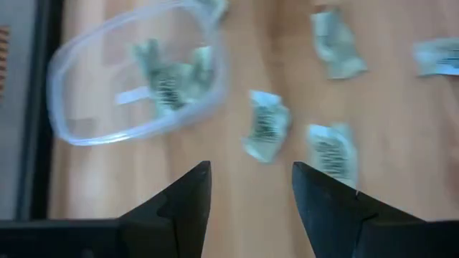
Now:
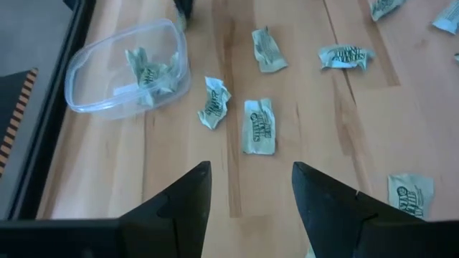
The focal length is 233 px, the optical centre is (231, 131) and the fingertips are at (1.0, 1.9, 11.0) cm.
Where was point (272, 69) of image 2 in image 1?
[346, 75]
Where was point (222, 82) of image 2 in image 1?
[278, 100]
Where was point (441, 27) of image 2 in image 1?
out of view
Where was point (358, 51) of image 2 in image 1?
out of view
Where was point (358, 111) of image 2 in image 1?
out of view
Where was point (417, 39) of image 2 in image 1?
out of view
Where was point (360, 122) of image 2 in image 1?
out of view
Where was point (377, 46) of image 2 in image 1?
out of view
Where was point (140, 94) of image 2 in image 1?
[163, 122]
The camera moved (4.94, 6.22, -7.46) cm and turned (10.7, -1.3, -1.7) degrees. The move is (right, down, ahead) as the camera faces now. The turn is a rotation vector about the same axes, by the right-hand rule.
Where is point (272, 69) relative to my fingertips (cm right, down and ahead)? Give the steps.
Match in image 1: (346, 75)
Lens distortion: small
Corrected for the turn = (346, 75) rotated by (-10.7, 1.3, 1.7) degrees = (351, 123)
Parallax in x = 351 − 272 = 79 px
Pixels from centre = 351 − 231 = 120 px
Depth = (focal length × move right − pixels from centre × move ahead) / parallax = (233 × 4.94 − 120 × (-7.46)) / 79 = (1151.02 − (-895.2)) / 79 = 2046.22 / 79 = 25.9 cm
Right of the camera = (x − centre x) × depth / focal length = (272 − 231) × 25.9 / 233 = 4.6 cm
Down from the camera = (y − centre y) × depth / focal length = (69 − 131) × 25.9 / 233 = -6.9 cm
From the fingertips = (right, down, depth) − fingertips = (4.6, -6.9, 25.9) − (1.0, 1.9, 11.0) = (3.6, -8.8, 14.9) cm
Between the fingers? no
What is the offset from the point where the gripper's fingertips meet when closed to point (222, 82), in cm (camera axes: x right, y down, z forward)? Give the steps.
Match in image 1: (278, 100)
Lens distortion: small
Corrected for the turn = (278, 100) rotated by (-10.7, 1.3, 1.7) degrees = (283, 145)
Parallax in y = 145 − 82 = 63 px
Pixels from centre = 145 − 131 = 14 px
Depth = (focal length × move down − pixels from centre × move ahead) / parallax = (233 × 6.22 − 14 × (-7.46)) / 63 = (1449.26 − (-104.44)) / 63 = 1553.7 / 63 = 24.7 cm
Right of the camera = (x − centre x) × depth / focal length = (222 − 231) × 24.7 / 233 = -1.0 cm
Down from the camera = (y − centre y) × depth / focal length = (82 − 131) × 24.7 / 233 = -5.2 cm
From the fingertips = (right, down, depth) − fingertips = (-1.0, -5.2, 24.7) − (1.0, 1.9, 11.0) = (-2.0, -7.1, 13.7) cm
Between the fingers? no
